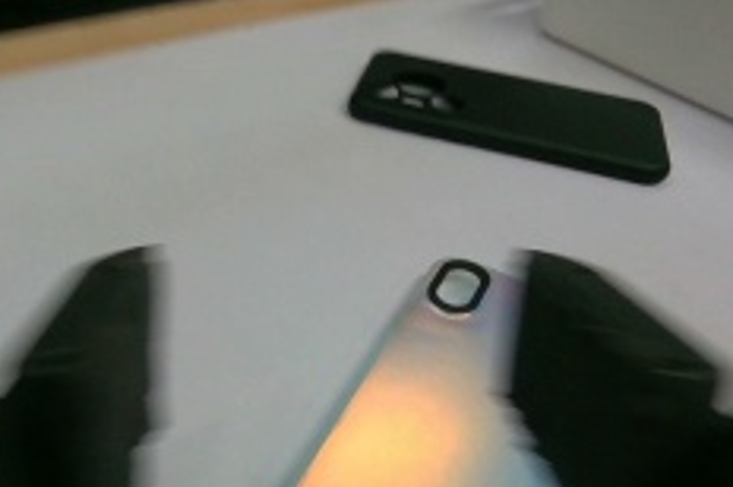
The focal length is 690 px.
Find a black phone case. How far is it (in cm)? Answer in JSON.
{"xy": [567, 128], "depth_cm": 35.8}
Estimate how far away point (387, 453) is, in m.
0.214
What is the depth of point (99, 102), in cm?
36.5
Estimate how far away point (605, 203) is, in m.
0.325
